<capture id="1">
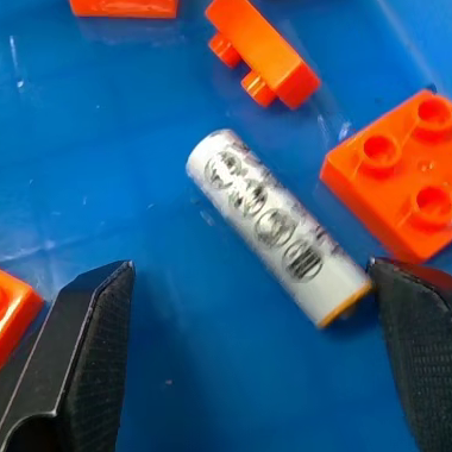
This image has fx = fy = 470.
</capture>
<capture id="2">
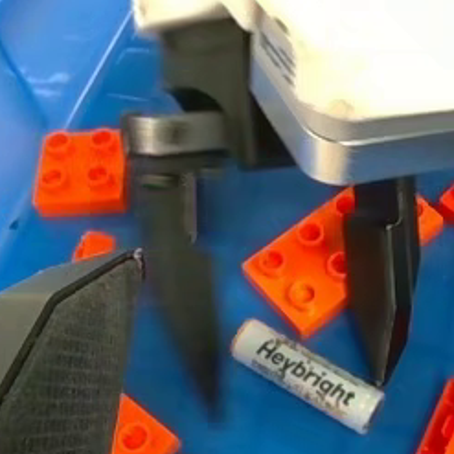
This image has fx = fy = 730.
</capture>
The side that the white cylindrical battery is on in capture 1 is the right.
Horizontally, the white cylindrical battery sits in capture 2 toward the right.
